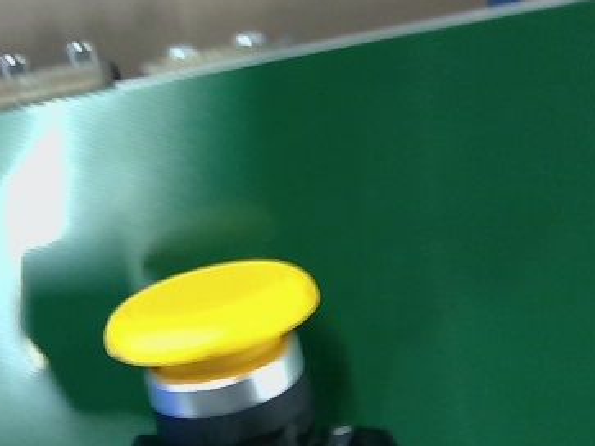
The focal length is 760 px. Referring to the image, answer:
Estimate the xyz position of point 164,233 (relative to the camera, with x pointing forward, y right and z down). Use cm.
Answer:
(16.2, -2.8, 0.2)

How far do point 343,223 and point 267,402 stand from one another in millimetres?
46

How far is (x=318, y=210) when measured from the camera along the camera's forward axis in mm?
165

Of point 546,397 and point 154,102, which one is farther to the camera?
point 546,397

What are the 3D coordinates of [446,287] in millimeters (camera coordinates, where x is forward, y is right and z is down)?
(172, 32, 14)

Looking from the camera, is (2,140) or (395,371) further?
(395,371)

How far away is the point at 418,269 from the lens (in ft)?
0.56

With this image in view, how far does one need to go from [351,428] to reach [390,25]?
125 mm

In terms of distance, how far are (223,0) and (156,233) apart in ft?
0.30

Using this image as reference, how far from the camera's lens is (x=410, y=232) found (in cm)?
16.9

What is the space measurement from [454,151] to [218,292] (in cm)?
6.1

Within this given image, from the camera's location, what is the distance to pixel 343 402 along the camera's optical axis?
17.4 centimetres

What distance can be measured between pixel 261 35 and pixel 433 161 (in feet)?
0.27

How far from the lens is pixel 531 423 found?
180 millimetres

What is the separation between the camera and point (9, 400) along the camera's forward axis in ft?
0.53

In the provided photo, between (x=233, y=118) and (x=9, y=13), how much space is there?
0.10m

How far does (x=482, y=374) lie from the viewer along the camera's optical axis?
6.96 inches

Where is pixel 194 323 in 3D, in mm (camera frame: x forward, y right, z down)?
(137, -19, 18)

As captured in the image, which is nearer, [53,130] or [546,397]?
[53,130]

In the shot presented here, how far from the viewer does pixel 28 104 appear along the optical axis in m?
0.15

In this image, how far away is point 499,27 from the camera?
16.4 cm
